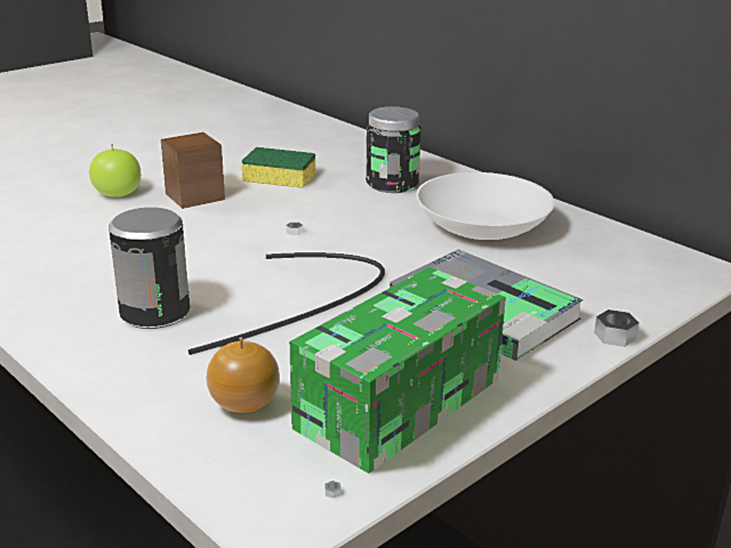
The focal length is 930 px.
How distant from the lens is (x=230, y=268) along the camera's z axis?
110.6 cm

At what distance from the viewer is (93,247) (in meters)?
1.153

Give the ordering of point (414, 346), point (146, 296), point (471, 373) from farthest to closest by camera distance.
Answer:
point (146, 296) → point (471, 373) → point (414, 346)

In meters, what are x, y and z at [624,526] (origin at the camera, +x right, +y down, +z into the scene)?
(0.401, 0.392, 1.435)

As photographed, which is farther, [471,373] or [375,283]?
[375,283]

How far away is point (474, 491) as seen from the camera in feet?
5.520

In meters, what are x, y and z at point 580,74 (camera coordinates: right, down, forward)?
(0.288, -0.267, 1.242)

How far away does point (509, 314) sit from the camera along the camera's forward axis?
3.177 ft

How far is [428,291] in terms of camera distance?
2.844 ft

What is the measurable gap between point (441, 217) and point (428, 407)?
0.381 metres

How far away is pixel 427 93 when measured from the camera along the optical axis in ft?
4.803

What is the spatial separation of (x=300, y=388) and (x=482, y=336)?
0.175 metres

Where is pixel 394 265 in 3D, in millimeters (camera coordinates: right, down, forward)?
(35, -10, 1119)

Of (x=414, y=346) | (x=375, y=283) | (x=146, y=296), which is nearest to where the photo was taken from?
(x=414, y=346)

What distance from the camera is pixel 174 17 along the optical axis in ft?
6.360

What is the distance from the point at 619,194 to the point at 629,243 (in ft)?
0.326

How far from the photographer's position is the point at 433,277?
0.891 metres

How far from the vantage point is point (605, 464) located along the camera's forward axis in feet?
4.670

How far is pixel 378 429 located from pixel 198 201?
60.0 cm

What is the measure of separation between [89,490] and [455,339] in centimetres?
126.3

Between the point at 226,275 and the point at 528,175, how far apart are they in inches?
19.92
